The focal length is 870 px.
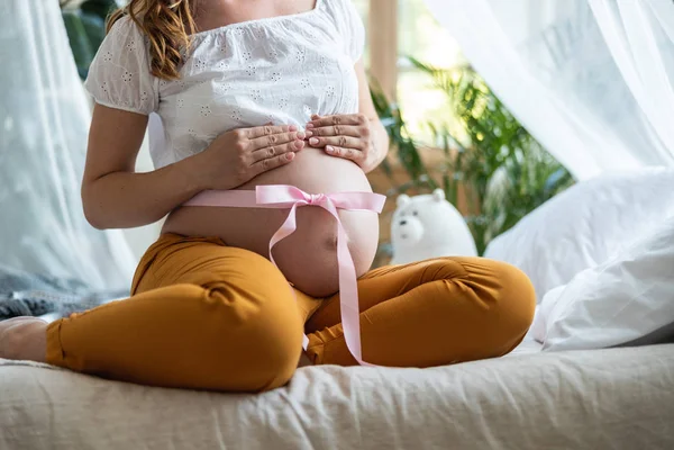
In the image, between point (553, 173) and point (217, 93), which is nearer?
point (217, 93)

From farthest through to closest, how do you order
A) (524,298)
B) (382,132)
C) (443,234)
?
(443,234) > (382,132) > (524,298)

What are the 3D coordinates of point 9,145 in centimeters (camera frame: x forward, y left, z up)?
(179, 68, 16)

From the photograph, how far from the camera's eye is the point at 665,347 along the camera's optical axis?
1.14 metres

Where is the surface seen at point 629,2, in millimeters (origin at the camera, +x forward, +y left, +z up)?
(1400, -472, 358)

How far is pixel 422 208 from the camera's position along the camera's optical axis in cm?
211

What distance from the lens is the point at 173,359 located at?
99cm

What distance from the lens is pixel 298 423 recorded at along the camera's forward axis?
0.98 m

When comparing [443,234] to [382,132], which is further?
[443,234]

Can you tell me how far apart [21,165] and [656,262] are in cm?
126

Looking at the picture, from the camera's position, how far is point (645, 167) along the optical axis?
1611mm

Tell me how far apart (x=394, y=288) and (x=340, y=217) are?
128mm

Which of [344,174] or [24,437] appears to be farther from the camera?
[344,174]

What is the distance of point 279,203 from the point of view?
47.1 inches

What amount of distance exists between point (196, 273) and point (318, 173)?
0.28 metres

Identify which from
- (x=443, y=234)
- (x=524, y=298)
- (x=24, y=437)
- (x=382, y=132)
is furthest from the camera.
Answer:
(x=443, y=234)

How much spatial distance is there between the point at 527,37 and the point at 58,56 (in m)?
0.96

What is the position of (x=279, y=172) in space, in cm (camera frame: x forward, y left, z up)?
(124, 8, 7)

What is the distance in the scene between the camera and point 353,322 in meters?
1.15

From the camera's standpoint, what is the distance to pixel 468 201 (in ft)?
8.64

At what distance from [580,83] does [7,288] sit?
117 centimetres

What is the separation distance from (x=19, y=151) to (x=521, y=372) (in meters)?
1.19

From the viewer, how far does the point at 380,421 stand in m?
1.00
